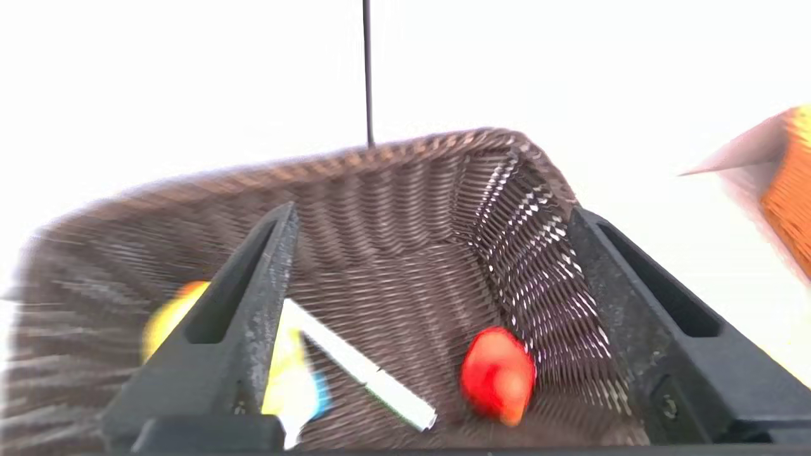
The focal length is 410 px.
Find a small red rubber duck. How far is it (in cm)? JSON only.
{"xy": [497, 365], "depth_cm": 26.0}
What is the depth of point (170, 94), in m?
0.204
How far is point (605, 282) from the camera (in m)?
0.103
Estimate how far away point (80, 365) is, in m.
0.202
